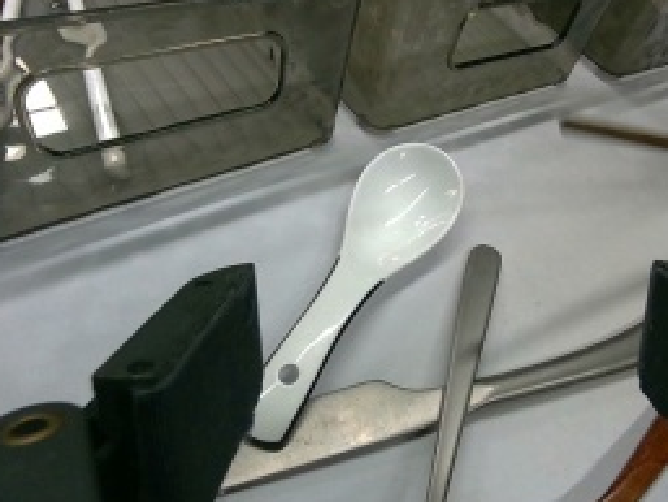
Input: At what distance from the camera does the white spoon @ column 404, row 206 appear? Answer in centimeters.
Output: 22.1 centimeters
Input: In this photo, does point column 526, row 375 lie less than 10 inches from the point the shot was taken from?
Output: yes
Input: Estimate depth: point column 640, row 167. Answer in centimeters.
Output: 28.5 centimeters
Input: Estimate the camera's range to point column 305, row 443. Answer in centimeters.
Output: 16.9 centimeters
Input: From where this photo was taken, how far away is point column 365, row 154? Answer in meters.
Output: 0.255 meters
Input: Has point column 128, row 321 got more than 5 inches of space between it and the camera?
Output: yes
